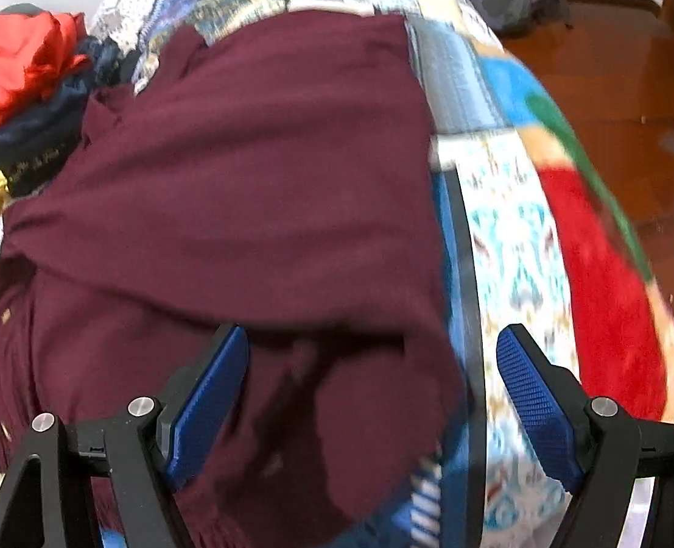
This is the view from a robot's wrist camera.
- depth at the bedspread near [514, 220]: 0.161 metres
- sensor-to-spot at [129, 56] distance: 0.463 metres
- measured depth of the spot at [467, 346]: 0.141 metres
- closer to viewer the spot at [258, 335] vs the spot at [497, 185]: The spot at [258, 335]
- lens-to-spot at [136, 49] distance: 0.507 metres
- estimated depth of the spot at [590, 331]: 0.131 metres
